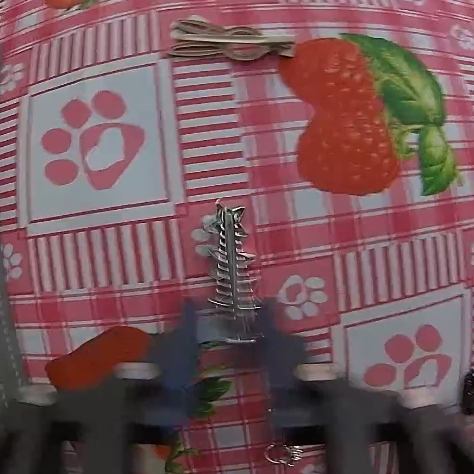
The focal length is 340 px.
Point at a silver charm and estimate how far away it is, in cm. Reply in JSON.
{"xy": [235, 297], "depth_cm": 12.8}
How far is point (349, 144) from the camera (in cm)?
13.3
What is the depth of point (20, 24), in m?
0.137
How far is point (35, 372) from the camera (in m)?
0.124
